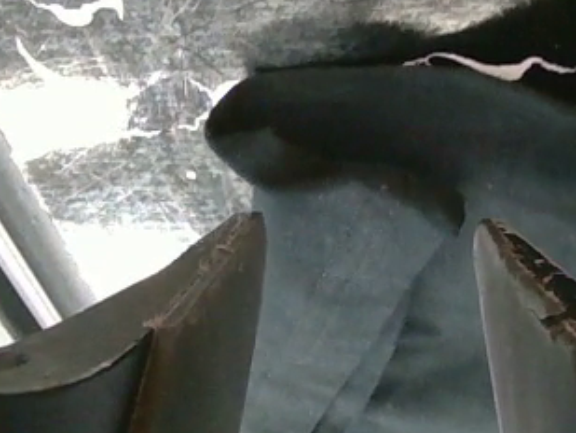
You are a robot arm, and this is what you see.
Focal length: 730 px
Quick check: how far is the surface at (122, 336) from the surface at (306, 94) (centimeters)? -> 9.1 centimeters
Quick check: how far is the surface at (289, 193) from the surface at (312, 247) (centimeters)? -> 1.7 centimeters
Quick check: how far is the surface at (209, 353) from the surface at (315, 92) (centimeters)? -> 7.3 centimeters
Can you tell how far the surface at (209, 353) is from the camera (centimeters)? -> 10.6 centimeters
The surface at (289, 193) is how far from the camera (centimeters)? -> 16.3 centimeters
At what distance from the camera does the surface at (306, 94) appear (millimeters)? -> 161 millimeters
